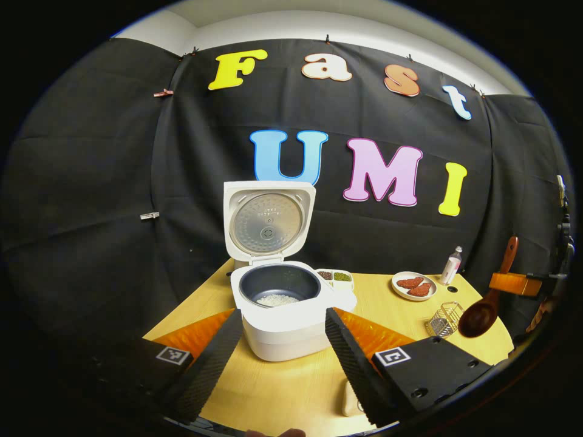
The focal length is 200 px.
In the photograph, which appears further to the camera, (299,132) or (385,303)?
(299,132)

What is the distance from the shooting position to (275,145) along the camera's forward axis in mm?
758

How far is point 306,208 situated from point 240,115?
1.972 feet

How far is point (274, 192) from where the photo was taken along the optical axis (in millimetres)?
469

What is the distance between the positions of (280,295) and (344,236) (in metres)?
0.424

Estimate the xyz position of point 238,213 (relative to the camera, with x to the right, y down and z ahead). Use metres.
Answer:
(-0.128, -0.013, 0.456)

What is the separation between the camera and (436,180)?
2.327 feet

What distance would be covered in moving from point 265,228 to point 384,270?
0.668 m

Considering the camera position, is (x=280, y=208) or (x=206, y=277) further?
(x=206, y=277)

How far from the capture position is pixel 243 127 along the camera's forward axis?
748mm

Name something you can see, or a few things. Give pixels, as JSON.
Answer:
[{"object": "small wire-mesh chopstick holder", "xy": [444, 318]}, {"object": "pale wooden table", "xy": [281, 388]}, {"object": "dark reddish-brown wooden spoon", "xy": [484, 309]}, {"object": "small clear bottle", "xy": [451, 266]}]

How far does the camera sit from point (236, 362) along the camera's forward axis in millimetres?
301

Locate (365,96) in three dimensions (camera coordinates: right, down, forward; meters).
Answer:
(0.340, -0.618, 0.654)

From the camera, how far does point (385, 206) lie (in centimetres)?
77.0

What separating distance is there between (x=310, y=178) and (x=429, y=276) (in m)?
0.792

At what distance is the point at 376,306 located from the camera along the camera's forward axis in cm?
54.1

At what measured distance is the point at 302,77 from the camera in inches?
25.95

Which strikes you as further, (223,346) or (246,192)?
(246,192)
